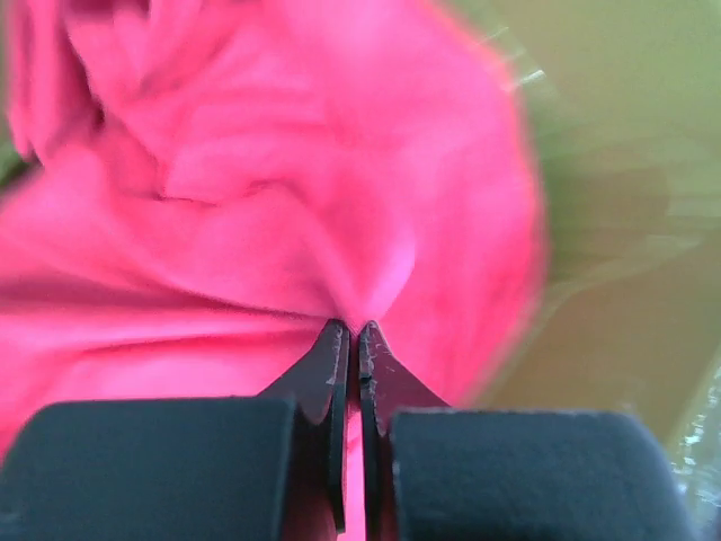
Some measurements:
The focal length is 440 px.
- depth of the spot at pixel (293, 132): 0.17 m
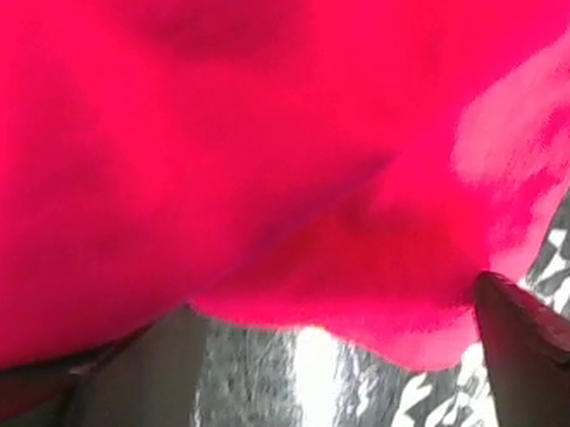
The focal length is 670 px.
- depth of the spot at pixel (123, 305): 0.12 m
